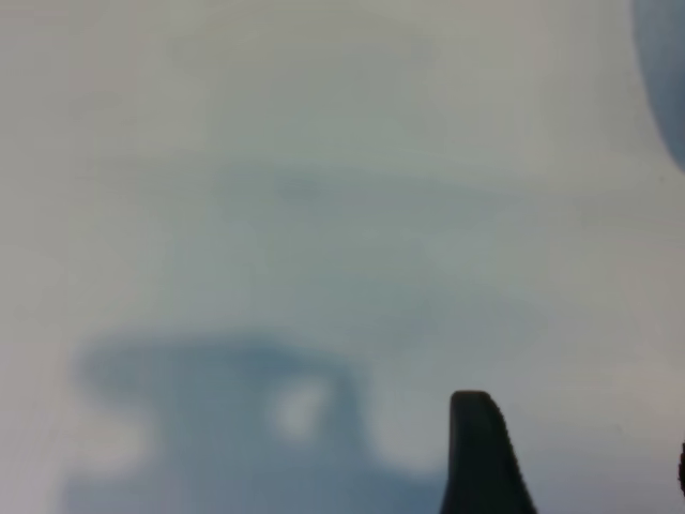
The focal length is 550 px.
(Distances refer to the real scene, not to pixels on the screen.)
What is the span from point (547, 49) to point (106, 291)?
322 mm

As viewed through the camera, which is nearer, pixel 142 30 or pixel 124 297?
pixel 124 297

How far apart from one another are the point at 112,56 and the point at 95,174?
3.74 inches

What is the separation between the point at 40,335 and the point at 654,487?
0.297m

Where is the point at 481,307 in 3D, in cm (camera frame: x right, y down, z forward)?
(6.9, 3.4, 28.9)

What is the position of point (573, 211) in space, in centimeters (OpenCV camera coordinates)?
(12.9, -1.8, 32.1)

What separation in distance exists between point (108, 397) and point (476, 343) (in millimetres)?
179

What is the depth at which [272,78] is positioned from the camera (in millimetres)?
362

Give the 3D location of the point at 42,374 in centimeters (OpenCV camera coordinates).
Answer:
(-14.6, 6.2, 26.5)

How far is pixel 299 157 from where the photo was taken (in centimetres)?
33.2

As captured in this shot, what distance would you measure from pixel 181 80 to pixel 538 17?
0.255 meters

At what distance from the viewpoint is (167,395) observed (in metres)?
0.262

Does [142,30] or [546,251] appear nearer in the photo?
[546,251]

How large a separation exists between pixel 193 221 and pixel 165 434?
0.113 meters

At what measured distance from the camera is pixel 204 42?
0.376 m

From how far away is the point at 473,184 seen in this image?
327 mm

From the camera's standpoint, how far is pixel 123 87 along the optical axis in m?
0.354

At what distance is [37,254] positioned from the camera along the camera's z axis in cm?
29.5

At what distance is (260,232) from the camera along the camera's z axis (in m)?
0.306

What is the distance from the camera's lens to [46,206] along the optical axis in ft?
1.015
